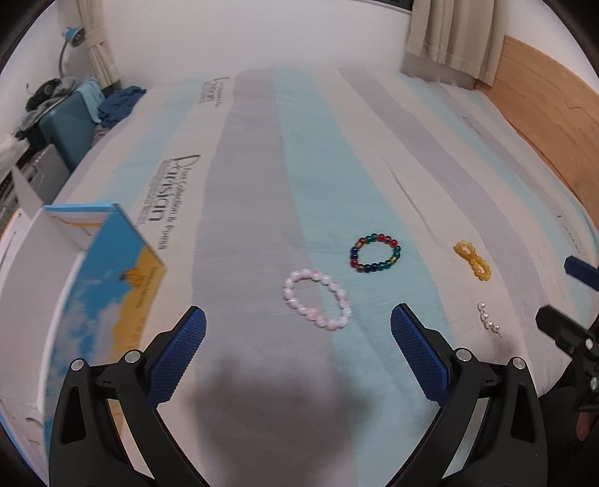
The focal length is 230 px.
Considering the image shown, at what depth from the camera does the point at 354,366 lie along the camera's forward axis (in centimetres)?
20.7

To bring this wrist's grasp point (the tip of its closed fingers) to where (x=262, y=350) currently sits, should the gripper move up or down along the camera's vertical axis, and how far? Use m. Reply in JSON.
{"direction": "down", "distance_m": 0.070}

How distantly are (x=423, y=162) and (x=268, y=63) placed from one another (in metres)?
0.856

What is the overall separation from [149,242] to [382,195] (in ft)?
1.231

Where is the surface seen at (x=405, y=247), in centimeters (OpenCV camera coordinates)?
(14.8, 0.1, 29.2)

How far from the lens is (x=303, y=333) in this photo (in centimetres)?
22.7

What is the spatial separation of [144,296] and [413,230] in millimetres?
368

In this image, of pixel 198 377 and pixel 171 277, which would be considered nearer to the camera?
pixel 198 377

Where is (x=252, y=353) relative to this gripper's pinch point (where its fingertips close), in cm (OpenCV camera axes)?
(-4.6, 7.2, 8.2)

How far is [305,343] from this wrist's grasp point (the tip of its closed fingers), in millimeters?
111

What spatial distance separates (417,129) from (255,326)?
0.663m

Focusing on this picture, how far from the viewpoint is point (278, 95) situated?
647mm

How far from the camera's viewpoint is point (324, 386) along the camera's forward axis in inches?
7.71

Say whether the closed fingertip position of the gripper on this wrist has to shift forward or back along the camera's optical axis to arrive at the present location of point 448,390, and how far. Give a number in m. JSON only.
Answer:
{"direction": "back", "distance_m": 0.078}

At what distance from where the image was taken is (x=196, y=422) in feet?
0.533

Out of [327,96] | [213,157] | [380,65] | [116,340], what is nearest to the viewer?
[116,340]

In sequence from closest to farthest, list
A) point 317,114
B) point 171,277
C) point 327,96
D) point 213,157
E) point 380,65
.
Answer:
point 171,277, point 213,157, point 317,114, point 327,96, point 380,65

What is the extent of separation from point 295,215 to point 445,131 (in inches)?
24.72

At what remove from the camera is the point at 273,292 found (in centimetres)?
25.4

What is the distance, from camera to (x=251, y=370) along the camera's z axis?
0.202 meters

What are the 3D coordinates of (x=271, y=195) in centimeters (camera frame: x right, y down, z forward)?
(-4.0, -7.9, 35.2)

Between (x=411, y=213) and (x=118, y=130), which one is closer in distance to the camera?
(x=411, y=213)

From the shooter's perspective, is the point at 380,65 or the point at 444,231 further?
the point at 380,65

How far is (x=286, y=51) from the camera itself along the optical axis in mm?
765

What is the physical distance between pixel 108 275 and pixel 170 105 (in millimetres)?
792

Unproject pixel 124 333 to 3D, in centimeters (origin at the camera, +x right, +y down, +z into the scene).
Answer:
(-18.3, 9.2, 18.0)

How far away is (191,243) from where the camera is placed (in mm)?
292
